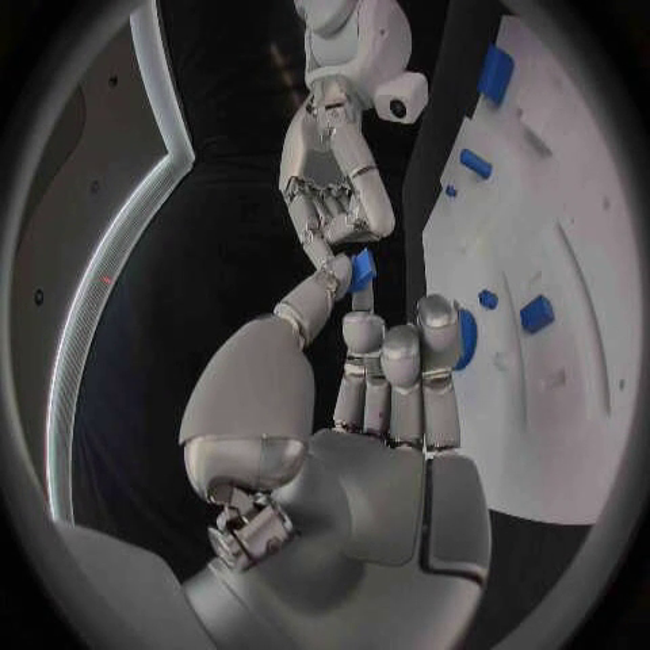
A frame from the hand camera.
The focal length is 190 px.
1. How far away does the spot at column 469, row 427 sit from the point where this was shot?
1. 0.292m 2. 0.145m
2
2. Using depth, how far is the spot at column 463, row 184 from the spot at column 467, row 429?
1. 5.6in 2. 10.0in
2
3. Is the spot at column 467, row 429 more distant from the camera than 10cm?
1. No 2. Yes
2
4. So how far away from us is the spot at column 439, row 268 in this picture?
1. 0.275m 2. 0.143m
1
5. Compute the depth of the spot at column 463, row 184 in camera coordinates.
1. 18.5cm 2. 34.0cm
1
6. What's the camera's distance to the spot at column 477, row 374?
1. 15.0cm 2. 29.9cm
1
